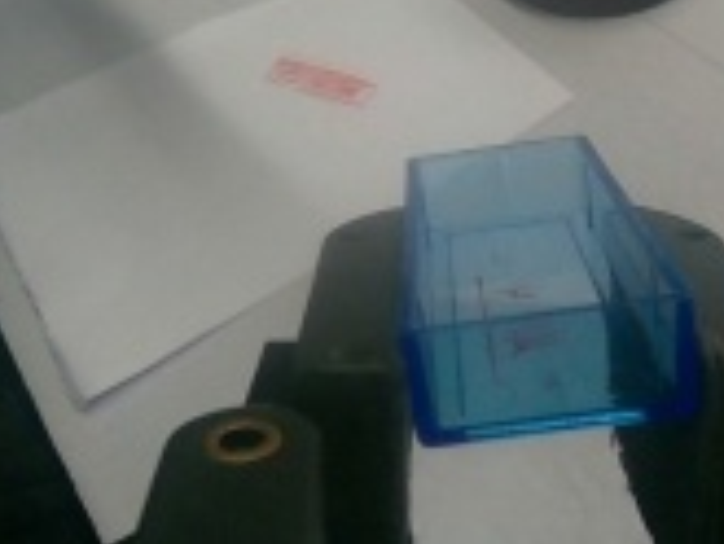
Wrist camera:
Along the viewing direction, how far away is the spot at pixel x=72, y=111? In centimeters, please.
30.0

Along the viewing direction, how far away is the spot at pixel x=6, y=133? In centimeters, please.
30.1

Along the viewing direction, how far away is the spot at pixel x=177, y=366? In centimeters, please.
24.0

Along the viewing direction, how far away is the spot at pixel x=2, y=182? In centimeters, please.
28.9

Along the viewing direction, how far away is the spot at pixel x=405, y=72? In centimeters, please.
28.2

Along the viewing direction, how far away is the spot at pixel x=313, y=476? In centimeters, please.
6.9

